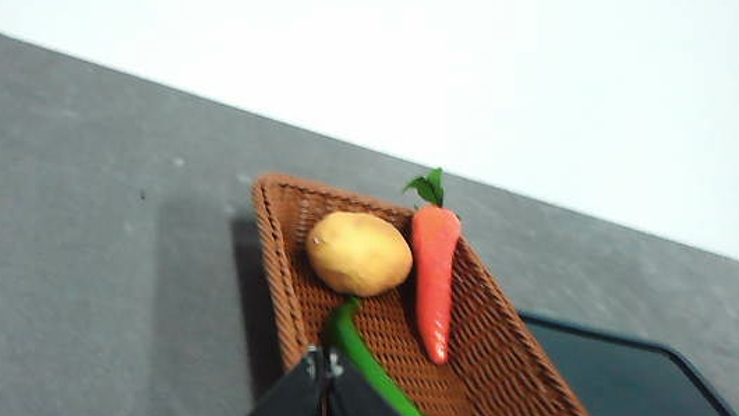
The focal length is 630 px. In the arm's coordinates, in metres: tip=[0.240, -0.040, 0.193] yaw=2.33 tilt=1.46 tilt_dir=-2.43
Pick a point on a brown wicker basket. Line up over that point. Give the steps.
Brown wicker basket: at (523, 399)
Where the gripper would land: below the picture
Gap right in the picture ≈ 0.192 m
Gap up in the picture ≈ 0.209 m
Picture right, in the arm's axes = (cos(yaw), sin(yaw)) = (cos(2.33), sin(2.33)) = (-0.688, 0.725)
Picture up, in the arm's axes = (-sin(yaw), cos(yaw)) = (-0.725, -0.688)
Move = gap right × picture right + gap up × picture up = 0.192 × (-0.688, 0.725) + 0.209 × (-0.725, -0.688) = (-0.284, -0.005) m
Goal = tip + move = (0.240, -0.040) + (-0.284, -0.005) = (-0.044, -0.045) m
Length of the move = √((-0.284)² + (-0.005)²) = 0.284 m
Lined up to begin with (within 0.02 m)? 0.284 ≥ 0.02, so no
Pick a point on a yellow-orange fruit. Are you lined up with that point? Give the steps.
Yellow-orange fruit: at (360, 253)
Where the gripper would land: below the picture
Gap right in the picture ≈ 0.074 m
Gap up in the picture ≈ 0.293 m
Picture right, in the arm's axes = (cos(yaw), sin(yaw)) = (cos(2.33), sin(2.33)) = (-0.688, 0.725)
Picture up, in the arm's axes = (-sin(yaw), cos(yaw)) = (-0.725, -0.688)
Move = gap right × picture right + gap up × picture up = 0.074 × (-0.688, 0.725) + 0.293 × (-0.725, -0.688) = (-0.263, -0.148) m
Goal = tip + move = (0.240, -0.040) + (-0.263, -0.148) = (-0.023, -0.188) m
Length of the move = √((-0.263)² + (-0.148)²) = 0.302 m
Lined up (within 0.02 m)? 0.302 ≥ 0.02, so no
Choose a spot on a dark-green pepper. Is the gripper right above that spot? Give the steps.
Dark-green pepper: at (377, 369)
Where the gripper would land: below the picture
Gap right in the picture ≈ 0.089 m
Gap up in the picture ≈ 0.195 m
Picture right, in the arm's axes = (cos(yaw), sin(yaw)) = (cos(2.33), sin(2.33)) = (-0.688, 0.725)
Picture up, in the arm's axes = (-sin(yaw), cos(yaw)) = (-0.725, -0.688)
Move = gap right × picture right + gap up × picture up = 0.089 × (-0.688, 0.725) + 0.195 × (-0.725, -0.688) = (-0.203, -0.070) m
Goal = tip + move = (0.240, -0.040) + (-0.203, -0.070) = (0.037, -0.110) m
Length of the move = √((-0.203)² + (-0.070)²) = 0.215 m
Lined up (within 0.02 m)? 0.215 ≥ 0.02, so no
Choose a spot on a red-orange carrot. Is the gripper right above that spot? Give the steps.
Red-orange carrot: at (434, 279)
Where the gripper would land: below the picture
Gap right in the picture ≈ 0.139 m
Gap up in the picture ≈ 0.306 m
Picture right, in the arm's axes = (cos(yaw), sin(yaw)) = (cos(2.33), sin(2.33)) = (-0.688, 0.725)
Picture up, in the arm's axes = (-sin(yaw), cos(yaw)) = (-0.725, -0.688)
Move = gap right × picture right + gap up × picture up = 0.139 × (-0.688, 0.725) + 0.306 × (-0.725, -0.688) = (-0.317, -0.110) m
Goal = tip + move = (0.240, -0.040) + (-0.317, -0.110) = (-0.077, -0.150) m
Length of the move = √((-0.317)² + (-0.110)²) = 0.336 m
Lined up (within 0.02 m)? 0.336 ≥ 0.02, so no
